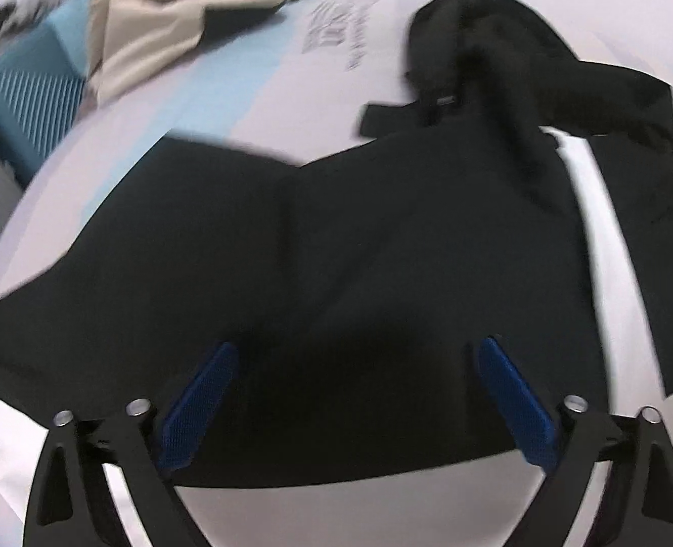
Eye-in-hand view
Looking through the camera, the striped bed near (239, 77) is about 30.5 cm away.
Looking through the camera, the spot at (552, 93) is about 17.7 cm away.
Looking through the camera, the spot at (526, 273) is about 13.4 cm away.
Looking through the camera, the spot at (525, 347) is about 11.7 cm away.
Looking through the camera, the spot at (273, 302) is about 13.7 cm away.
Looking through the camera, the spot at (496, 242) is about 14.3 cm away.
